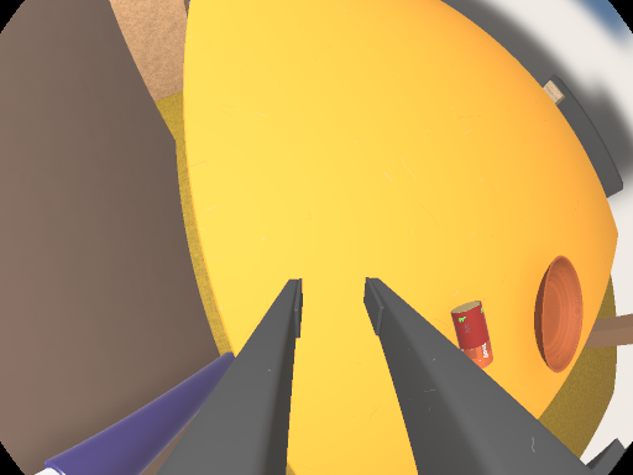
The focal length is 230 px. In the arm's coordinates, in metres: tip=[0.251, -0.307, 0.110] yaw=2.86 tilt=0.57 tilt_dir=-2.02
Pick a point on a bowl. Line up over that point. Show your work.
Bowl: pixel (558, 314)
Going straight down, the gripper lands at: (324, 293)
Offset right in the picture: about 0.293 m
Offset up in the picture: about -0.055 m
Picture right, in the arm's axes = (cos(yaw), sin(yaw)) = (cos(2.86), sin(2.86)) = (-0.961, 0.278)
Picture up, in the arm's axes = (-sin(yaw), cos(yaw)) = (-0.278, -0.961)
Move = offset right * picture right + offset up * picture up = 0.293 * (-0.961, 0.278) + (-0.055) * (-0.278, -0.961) = (-0.266, 0.134) m
New position = tip + move = (0.251, -0.307) + (-0.266, 0.134) = (-0.015, -0.173) m
Distance to move = sqrt((-0.266)^2 + 0.134^2) = 0.298 m
Already lined up (within 0.02 m)? 0.298 >= 0.02, so no
